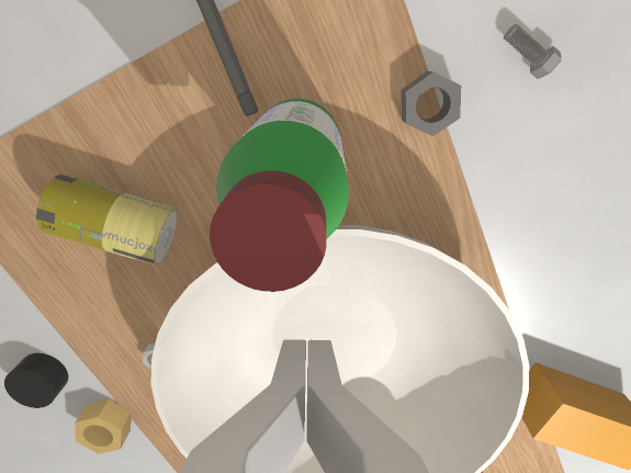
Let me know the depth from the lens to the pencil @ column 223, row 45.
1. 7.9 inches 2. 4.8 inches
1
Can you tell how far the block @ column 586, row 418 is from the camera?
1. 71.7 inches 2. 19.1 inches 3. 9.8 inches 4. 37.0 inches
3
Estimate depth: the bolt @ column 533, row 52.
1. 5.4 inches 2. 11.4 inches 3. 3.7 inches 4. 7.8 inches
4
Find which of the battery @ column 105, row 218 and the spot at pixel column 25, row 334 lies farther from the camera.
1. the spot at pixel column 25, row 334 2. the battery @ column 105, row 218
1
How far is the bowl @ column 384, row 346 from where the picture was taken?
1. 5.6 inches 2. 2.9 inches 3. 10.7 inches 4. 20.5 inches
3
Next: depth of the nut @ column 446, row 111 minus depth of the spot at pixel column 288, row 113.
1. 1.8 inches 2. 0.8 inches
1
